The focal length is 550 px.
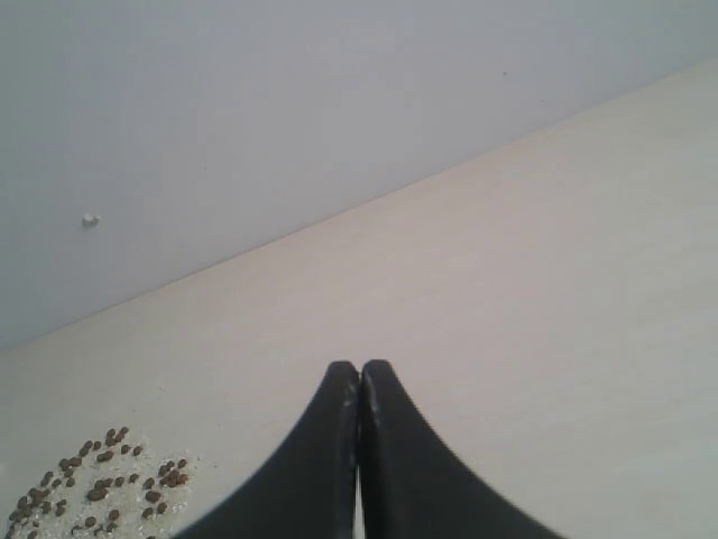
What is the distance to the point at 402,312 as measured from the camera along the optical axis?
48.1cm

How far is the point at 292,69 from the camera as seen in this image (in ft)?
2.051

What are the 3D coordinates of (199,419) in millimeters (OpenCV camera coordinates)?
(-137, 149, 484)

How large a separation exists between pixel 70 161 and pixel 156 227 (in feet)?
0.421

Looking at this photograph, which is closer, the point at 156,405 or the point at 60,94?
the point at 156,405

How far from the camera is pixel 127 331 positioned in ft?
2.289

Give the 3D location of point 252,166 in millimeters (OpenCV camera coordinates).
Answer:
(-129, -101, 685)

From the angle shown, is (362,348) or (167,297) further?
(167,297)

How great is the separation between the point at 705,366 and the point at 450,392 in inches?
5.97

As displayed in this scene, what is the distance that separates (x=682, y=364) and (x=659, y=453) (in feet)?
0.202

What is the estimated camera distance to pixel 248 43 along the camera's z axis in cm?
61.3

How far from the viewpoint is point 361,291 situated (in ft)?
1.767

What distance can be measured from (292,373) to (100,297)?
44.4cm

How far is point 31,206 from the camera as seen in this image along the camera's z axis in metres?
0.727

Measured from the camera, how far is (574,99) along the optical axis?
63.5 cm

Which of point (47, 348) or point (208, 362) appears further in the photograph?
point (47, 348)

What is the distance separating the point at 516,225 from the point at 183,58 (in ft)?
1.336

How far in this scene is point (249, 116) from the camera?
654 millimetres

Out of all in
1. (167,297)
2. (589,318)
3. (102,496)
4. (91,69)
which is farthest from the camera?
(167,297)

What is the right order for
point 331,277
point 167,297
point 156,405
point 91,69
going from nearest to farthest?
point 156,405, point 331,277, point 91,69, point 167,297

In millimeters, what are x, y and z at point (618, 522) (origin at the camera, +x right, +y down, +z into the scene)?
(126, 132, 268)

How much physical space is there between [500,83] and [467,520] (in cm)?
62.2

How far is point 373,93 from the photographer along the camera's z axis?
636mm
